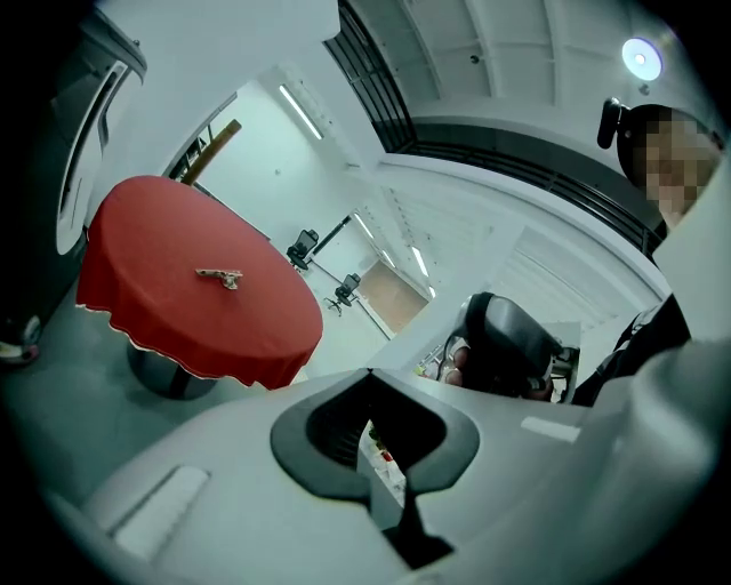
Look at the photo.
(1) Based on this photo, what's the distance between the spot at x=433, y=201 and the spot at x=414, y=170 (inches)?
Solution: Measured point to point, the spot at x=433, y=201 and the spot at x=414, y=170 are 21.2 in apart.
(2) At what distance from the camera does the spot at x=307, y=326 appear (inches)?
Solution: From the viewpoint of this photo, the spot at x=307, y=326 is 25.6 in away.
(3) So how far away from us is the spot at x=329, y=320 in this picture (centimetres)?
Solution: The spot at x=329, y=320 is at a depth of 387.1 cm.
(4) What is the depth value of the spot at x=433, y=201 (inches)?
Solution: The spot at x=433, y=201 has a depth from the camera of 86.2 in.
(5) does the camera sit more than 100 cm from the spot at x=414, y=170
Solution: yes
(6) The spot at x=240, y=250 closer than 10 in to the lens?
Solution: no
